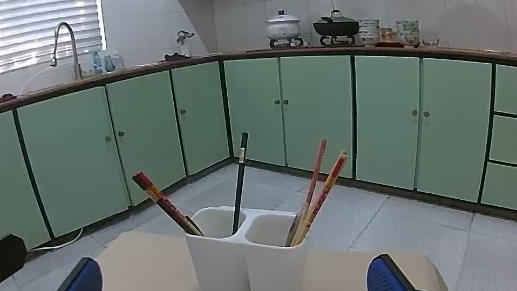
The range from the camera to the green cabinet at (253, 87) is 206.6 cm.
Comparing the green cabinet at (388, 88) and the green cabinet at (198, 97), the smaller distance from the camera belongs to the green cabinet at (388, 88).
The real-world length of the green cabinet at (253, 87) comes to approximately 68.3 cm.
